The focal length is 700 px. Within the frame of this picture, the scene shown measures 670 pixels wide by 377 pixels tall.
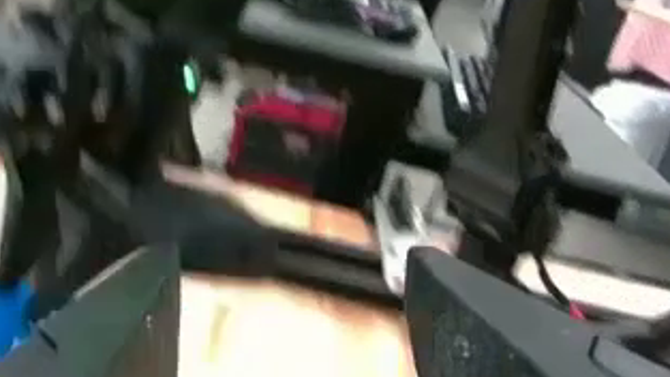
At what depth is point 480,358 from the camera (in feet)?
0.280

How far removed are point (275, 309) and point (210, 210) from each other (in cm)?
30.5

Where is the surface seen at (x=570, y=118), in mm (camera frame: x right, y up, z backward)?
(375, 115, -1184)

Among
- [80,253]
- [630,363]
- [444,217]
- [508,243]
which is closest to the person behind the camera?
[630,363]

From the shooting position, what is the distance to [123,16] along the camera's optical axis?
27.5 cm

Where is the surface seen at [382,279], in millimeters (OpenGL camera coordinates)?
(39, -80, -632)

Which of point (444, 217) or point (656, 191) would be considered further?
point (656, 191)

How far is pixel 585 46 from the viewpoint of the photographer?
204.91 inches

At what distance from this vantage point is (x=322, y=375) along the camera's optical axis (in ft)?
1.681

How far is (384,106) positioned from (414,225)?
227mm

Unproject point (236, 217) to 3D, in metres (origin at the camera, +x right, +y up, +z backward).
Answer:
(-0.041, -0.012, -0.283)

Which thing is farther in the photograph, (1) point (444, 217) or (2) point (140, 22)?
(1) point (444, 217)

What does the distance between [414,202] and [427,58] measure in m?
0.241

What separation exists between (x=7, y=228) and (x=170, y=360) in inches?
10.23

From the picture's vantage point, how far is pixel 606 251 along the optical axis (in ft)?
10.377

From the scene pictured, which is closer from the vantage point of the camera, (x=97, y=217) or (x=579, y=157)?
(x=97, y=217)

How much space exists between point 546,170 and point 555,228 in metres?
0.062

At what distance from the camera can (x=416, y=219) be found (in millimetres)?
741

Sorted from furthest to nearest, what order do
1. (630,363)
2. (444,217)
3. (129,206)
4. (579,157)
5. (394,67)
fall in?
1. (579,157)
2. (394,67)
3. (444,217)
4. (129,206)
5. (630,363)

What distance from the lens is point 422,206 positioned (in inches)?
30.29

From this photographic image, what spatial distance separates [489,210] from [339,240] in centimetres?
15.8

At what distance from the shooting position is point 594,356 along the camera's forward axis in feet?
0.248

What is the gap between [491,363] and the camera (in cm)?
8.3
